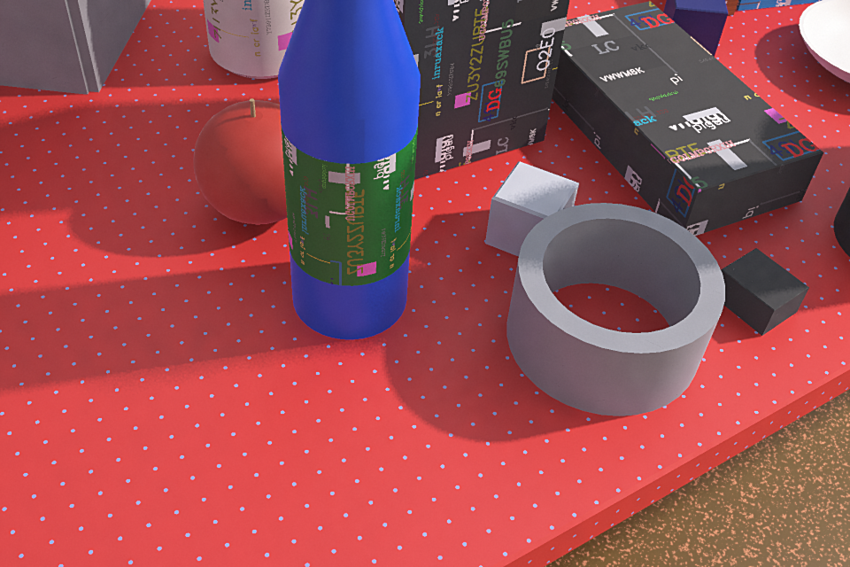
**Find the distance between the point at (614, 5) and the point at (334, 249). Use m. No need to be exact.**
0.39

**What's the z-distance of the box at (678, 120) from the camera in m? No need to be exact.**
0.56

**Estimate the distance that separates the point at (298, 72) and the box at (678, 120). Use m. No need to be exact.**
0.27

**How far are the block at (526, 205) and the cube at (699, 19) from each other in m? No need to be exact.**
0.25

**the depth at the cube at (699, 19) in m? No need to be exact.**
0.66

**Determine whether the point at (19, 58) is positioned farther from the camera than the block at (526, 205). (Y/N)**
Y

